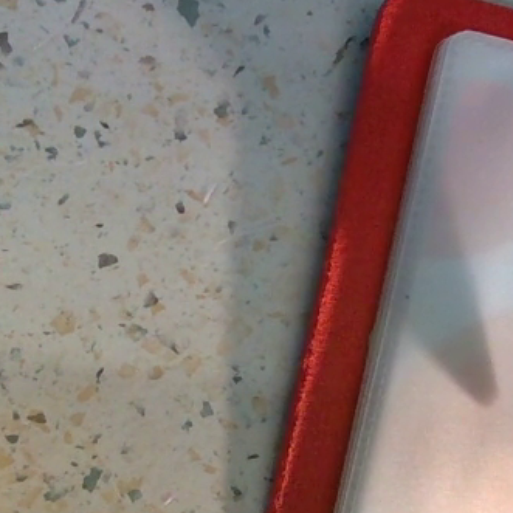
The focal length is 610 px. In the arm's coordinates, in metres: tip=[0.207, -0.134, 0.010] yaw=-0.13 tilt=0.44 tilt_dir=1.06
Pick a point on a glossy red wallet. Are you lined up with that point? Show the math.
Glossy red wallet: pixel (419, 17)
Going straight down, the gripper lands at: (218, 415)
Gap right in the image ≈ 0.032 m
Gap up in the image ≈ 0.064 m
Image right, in the arm's axes = (cos(yaw), sin(yaw)) = (cos(-0.13), sin(-0.13)) = (0.992, -0.130)
Image up, in the arm's axes = (-sin(yaw), cos(yaw)) = (0.130, 0.992)
Move = gap right * image right + gap up * image up = 0.032 * (0.992, -0.130) + 0.064 * (0.130, 0.992) = (0.040, 0.059) m
Goal = tip + move = (0.207, -0.134) + (0.040, 0.059) = (0.247, -0.075) m
Distance to move = sqrt(0.040^2 + 0.059^2) = 0.071 m
Lined up (within 0.02 m)? 0.071 >= 0.02, so no
